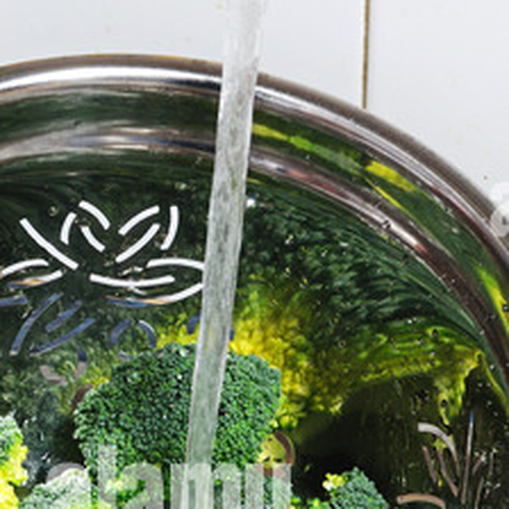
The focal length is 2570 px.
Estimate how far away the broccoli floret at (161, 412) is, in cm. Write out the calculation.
Endpoints: (73, 414), (280, 400)
Physical span ≈ 6.6 cm
Span in pixels = √((280 − 73)² + (414 − 400)²) = 207 px
Distance = focal length × physical span ÷ span in pixels = 2570 × 6.6 ÷ 207 = 81.9 cm
